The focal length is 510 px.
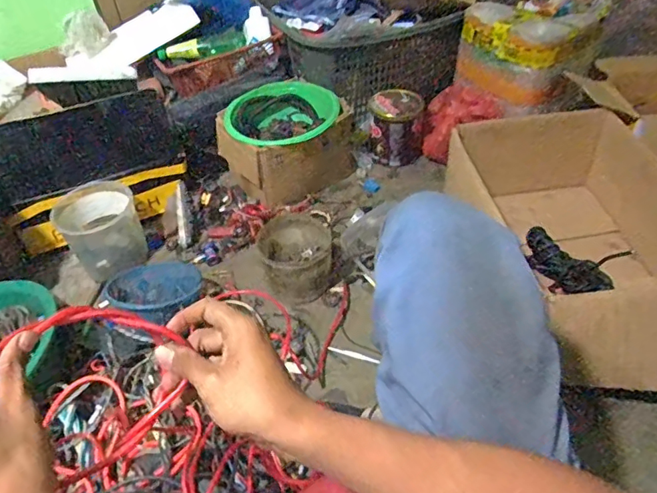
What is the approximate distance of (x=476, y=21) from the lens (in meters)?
1.13

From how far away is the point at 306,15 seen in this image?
1.28m

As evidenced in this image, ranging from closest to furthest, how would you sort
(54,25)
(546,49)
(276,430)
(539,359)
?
(276,430), (539,359), (546,49), (54,25)

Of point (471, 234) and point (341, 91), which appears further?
point (341, 91)

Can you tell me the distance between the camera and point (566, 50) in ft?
3.39

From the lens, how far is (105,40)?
3.794 feet

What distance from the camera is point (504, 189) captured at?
3.861 ft

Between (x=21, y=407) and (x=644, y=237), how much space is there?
109.4 cm

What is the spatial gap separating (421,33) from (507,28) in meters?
0.19

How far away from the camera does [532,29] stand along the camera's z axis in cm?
105.2

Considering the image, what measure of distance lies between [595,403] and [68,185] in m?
1.11

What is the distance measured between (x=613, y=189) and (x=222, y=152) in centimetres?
85.8

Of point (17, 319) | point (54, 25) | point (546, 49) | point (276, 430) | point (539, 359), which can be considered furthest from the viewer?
point (54, 25)

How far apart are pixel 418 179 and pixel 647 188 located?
491 millimetres

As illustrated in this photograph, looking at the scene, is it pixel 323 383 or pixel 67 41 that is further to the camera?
pixel 67 41

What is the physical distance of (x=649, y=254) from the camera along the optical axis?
104.8cm

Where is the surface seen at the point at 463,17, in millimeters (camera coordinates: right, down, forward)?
(310, -530, 1143)

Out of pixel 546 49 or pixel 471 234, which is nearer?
pixel 471 234

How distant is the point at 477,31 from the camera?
1140mm

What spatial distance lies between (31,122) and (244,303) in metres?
0.58

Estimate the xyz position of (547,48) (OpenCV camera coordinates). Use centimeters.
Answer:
(44.7, -40.5, 102.0)

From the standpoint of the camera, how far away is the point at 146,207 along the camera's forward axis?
118.4 cm

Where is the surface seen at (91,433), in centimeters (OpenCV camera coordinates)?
(-37.6, 29.5, 81.1)
